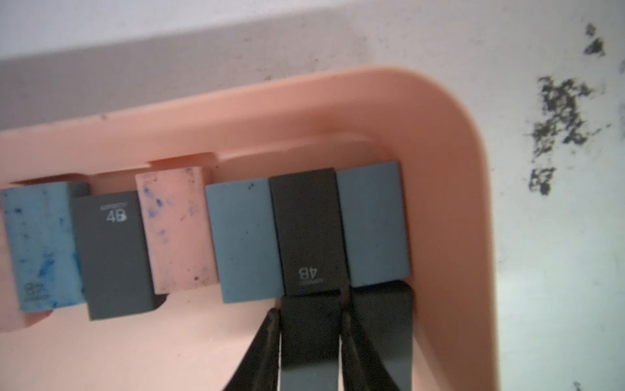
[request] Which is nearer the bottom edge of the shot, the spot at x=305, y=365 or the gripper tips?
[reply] the spot at x=305, y=365
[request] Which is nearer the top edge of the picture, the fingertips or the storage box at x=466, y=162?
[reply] the storage box at x=466, y=162
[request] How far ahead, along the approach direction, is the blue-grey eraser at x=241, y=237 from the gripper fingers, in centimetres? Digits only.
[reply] 0.5
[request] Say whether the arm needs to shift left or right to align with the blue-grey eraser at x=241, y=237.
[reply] left
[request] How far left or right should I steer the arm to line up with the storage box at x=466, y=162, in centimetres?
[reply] right: 4.0
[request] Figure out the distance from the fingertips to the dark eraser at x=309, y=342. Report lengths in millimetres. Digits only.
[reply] 9
